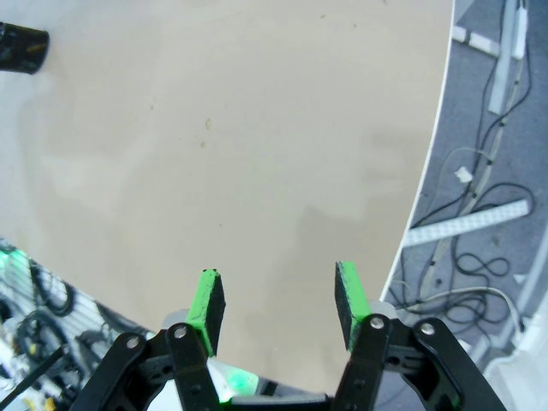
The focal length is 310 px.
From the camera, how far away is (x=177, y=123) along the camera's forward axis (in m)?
0.33

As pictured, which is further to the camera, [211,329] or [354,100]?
[354,100]

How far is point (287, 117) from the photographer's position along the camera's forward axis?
0.30 metres

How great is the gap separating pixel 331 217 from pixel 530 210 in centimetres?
121.9

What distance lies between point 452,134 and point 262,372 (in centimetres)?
108.6

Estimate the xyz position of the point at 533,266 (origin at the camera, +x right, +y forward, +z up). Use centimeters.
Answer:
(114.4, 101.0, -24.4)

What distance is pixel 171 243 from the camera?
1.168 feet

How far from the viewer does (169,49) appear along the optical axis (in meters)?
0.31

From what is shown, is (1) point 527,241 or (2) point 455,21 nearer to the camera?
(2) point 455,21

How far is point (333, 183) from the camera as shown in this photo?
0.979ft

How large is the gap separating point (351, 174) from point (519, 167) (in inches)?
45.25

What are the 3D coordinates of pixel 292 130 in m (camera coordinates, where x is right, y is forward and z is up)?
(0.018, 0.298, 0.079)

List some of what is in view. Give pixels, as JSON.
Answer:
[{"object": "pen holder", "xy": [22, 47]}]

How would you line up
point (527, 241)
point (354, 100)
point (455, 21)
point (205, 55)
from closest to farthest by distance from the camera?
point (354, 100)
point (205, 55)
point (455, 21)
point (527, 241)

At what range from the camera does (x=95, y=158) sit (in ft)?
1.19

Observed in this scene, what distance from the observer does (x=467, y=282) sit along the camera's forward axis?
1.10 metres

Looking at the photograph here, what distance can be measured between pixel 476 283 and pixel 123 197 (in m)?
1.31

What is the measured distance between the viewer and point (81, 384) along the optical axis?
67.0 cm
